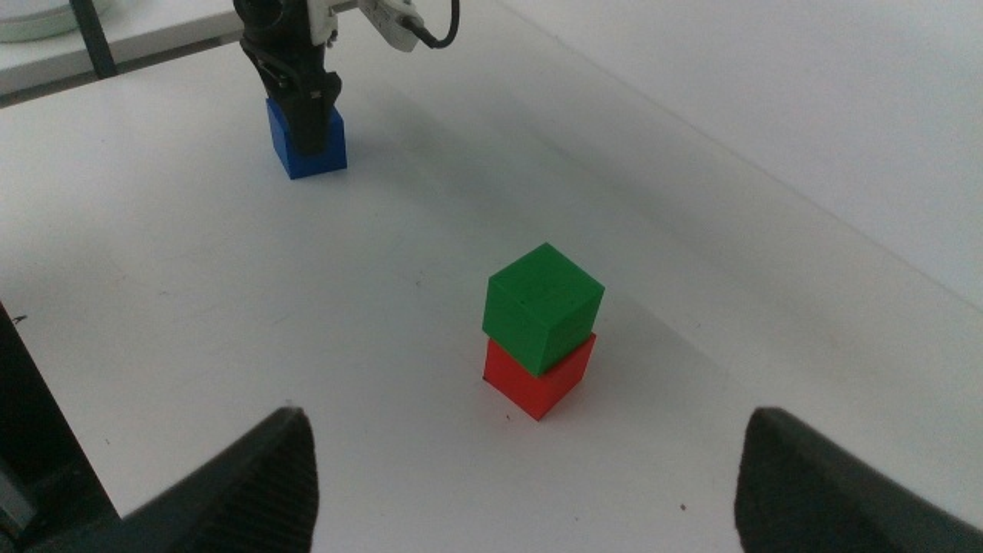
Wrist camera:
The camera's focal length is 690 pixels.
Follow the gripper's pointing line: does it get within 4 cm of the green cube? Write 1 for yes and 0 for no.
0
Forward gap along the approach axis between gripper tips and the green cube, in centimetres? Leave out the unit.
26.9
